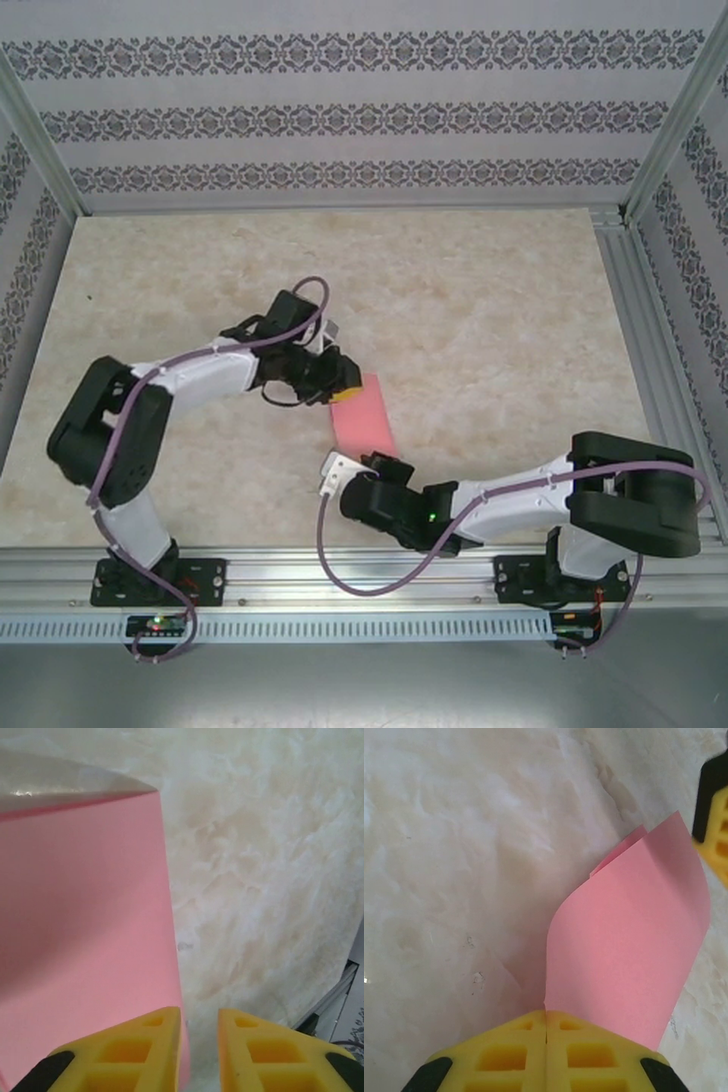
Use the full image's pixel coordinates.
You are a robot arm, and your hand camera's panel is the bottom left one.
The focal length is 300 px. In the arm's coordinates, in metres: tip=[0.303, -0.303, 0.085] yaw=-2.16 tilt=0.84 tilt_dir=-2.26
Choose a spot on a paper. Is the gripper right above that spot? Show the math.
Paper: at (66, 925)
Where the gripper would land: (99, 946)
Offset right in the image ≈ -0.011 m
Offset up in the image ≈ 0.015 m
Image right, in the arm's axes = (cos(yaw), sin(yaw)) = (cos(-2.16), sin(-2.16)) = (-0.556, -0.831)
Image up, in the arm's axes = (-sin(yaw), cos(yaw)) = (0.831, -0.556)
Move = offset right × image right + offset up × image up = -0.011 × (-0.556, -0.831) + 0.015 × (0.831, -0.556) = (0.019, 0.001) m
Target = tip + move = (0.303, -0.303) + (0.019, 0.001) = (0.322, -0.302) m
Distance to move = √(0.019² + 0.001²) = 0.019 m
Lined up (within 0.02 m)? 0.019 < 0.02, so yes
